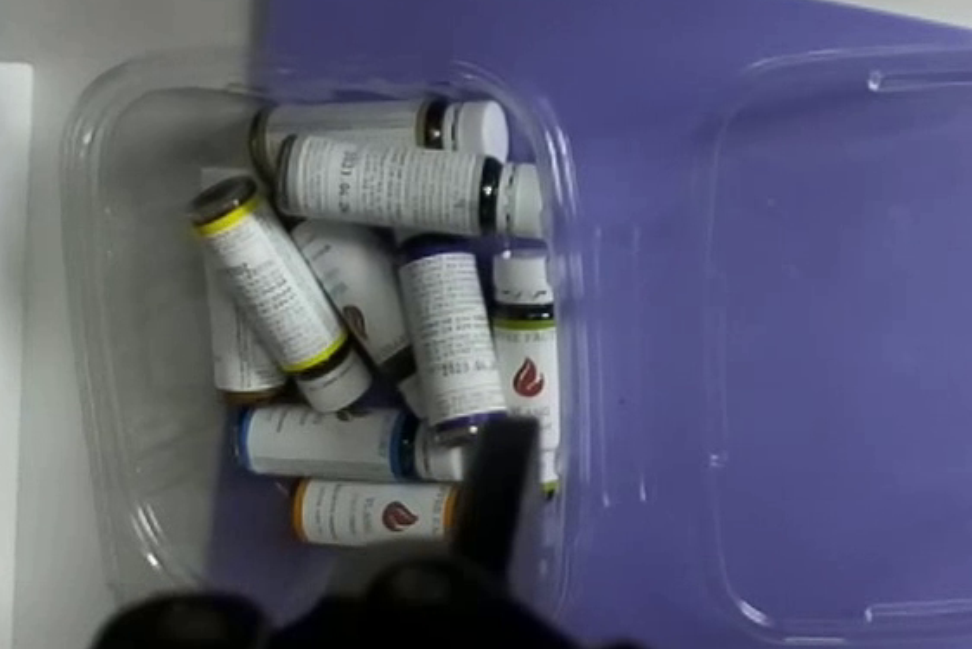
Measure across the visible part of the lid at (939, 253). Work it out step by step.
Actual size ≈ 18.2 cm
Opposite edges: (936, 50), (946, 629)
Apparent size = √((946 − 936)² + (629 − 50)²) = 579 px
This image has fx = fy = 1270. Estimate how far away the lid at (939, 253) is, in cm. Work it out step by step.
Depth = focal length × actual size / apparent size = 1270 × 18.2 / 579 = 39.9 cm
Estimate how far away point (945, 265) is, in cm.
38.2
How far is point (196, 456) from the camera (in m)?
0.457
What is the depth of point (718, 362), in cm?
40.4
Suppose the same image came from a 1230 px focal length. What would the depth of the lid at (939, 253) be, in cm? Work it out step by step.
Depth = focal length × actual size / apparent size = 1230 × 18.2 / 579 = 38.7 cm
